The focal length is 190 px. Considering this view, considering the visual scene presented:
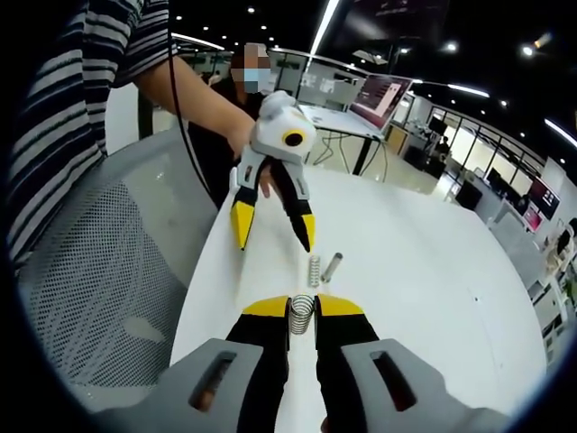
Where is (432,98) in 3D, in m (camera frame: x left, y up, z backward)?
(-4.160, 3.539, -3.931)

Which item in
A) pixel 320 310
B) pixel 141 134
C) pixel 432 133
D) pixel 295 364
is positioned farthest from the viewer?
pixel 432 133

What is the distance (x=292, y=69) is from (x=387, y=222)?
5639 millimetres

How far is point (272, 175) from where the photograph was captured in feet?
0.880

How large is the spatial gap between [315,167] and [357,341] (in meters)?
0.581

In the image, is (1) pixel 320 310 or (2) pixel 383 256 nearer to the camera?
(1) pixel 320 310

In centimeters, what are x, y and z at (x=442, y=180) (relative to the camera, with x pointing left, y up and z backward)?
(-395.5, 91.0, -403.4)

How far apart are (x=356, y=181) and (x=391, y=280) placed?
370 millimetres

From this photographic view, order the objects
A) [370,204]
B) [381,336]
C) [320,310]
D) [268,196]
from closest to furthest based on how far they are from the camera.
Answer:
[320,310] < [381,336] < [268,196] < [370,204]

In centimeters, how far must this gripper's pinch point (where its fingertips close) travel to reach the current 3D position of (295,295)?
13.0

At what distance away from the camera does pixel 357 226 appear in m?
0.401

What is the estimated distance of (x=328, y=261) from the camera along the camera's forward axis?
1.008 ft

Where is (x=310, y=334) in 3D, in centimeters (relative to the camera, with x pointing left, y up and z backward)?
(-1.8, -14.8, -20.3)

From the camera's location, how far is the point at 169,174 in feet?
0.773

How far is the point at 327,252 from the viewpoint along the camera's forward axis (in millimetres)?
324

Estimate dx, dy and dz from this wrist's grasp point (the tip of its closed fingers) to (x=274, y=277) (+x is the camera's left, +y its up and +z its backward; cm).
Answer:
(3.5, -2.8, -13.7)

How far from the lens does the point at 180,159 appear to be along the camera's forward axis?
0.254 metres

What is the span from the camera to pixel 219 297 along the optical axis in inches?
8.55

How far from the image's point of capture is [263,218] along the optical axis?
0.357m

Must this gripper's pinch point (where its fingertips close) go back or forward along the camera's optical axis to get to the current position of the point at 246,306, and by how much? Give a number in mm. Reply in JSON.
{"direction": "forward", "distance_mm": 92}

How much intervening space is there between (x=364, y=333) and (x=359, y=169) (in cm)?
89.0

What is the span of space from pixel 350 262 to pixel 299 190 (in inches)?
6.20

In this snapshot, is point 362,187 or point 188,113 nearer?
point 188,113

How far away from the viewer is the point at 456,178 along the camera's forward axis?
380.5 centimetres

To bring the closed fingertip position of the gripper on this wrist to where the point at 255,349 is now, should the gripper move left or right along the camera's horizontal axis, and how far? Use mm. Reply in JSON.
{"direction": "left", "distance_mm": 18}

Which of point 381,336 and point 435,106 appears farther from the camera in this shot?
point 435,106

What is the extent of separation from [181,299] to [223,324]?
9.0cm
